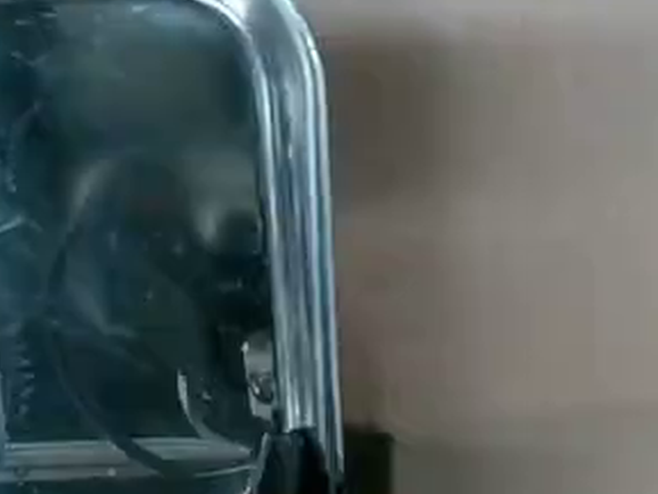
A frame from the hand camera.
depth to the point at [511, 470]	158 mm
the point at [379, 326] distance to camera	152 mm
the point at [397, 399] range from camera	156 mm
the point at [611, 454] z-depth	157 mm
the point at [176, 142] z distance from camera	144 mm
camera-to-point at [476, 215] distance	145 mm
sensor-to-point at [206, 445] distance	161 mm
